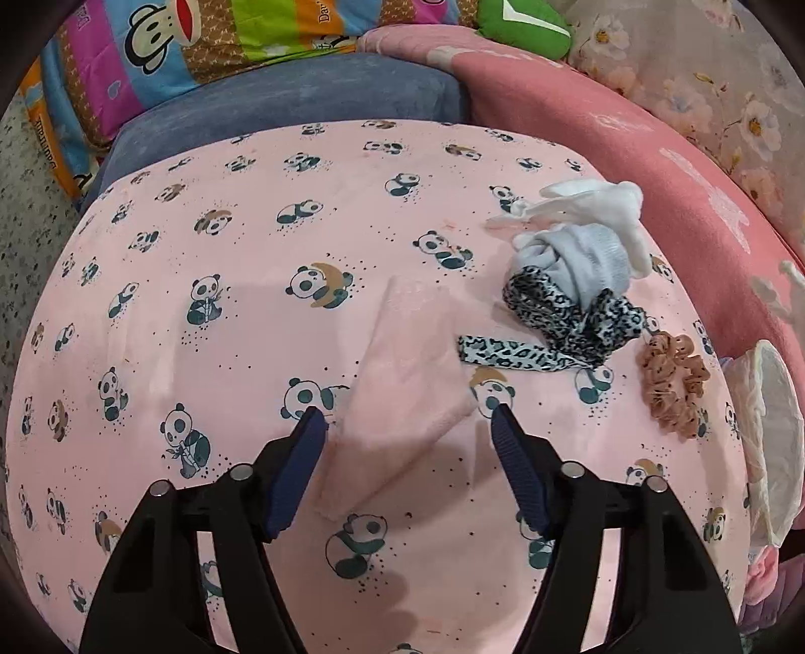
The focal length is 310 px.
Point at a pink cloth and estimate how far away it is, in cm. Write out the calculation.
Position in the image: (412, 364)
Edges: (353, 390), (450, 428)
Apparent size = √((450 − 353)² + (428 − 390)²) = 104 px
True size ≈ 4.7 cm
Depth = focal length × true size ÷ apparent size = 310 × 4.7 ÷ 104 = 14.0 cm
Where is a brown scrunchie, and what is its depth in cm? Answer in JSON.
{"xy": [666, 352], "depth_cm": 15.1}
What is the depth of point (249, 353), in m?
0.139
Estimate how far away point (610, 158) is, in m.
0.325
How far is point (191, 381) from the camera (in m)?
0.128
